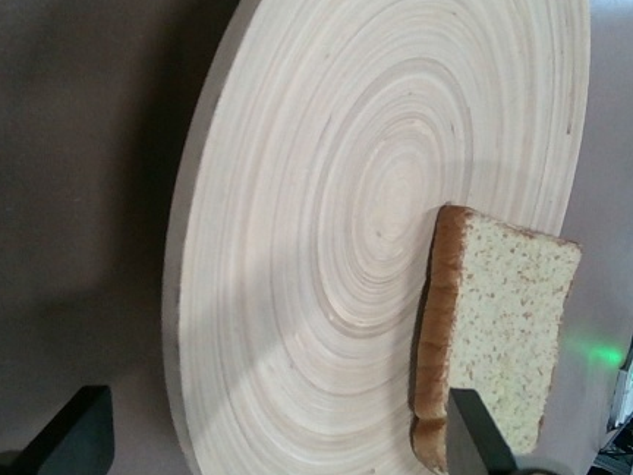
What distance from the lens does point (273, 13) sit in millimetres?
146

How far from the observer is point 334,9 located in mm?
177

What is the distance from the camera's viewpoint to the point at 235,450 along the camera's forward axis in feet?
0.633

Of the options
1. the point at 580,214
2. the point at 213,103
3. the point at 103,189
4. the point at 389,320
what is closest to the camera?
the point at 213,103

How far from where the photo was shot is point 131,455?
196 millimetres

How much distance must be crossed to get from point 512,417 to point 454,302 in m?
0.092

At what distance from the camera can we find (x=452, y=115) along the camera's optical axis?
0.279 m

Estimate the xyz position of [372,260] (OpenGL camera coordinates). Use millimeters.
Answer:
(26, -10, -263)

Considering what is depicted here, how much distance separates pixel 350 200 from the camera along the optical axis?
235 millimetres

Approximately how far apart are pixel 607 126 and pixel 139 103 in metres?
0.547

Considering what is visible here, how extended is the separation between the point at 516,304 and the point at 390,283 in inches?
3.42

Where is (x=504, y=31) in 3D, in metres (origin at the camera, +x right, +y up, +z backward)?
(0.095, 0.104, -0.280)

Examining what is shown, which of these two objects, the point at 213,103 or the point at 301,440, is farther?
the point at 301,440

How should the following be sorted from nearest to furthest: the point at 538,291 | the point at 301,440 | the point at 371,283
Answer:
1. the point at 301,440
2. the point at 371,283
3. the point at 538,291

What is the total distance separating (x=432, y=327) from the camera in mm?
295

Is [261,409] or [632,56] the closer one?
[261,409]

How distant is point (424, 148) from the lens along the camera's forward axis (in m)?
0.271

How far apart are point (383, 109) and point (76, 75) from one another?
0.413ft

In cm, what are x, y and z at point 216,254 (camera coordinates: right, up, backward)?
(-2.8, -0.5, -16.0)

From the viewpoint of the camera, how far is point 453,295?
29.0 cm

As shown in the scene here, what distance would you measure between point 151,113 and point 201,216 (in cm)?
4.2

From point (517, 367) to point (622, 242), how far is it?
0.552 meters

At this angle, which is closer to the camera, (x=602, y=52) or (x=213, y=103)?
(x=213, y=103)
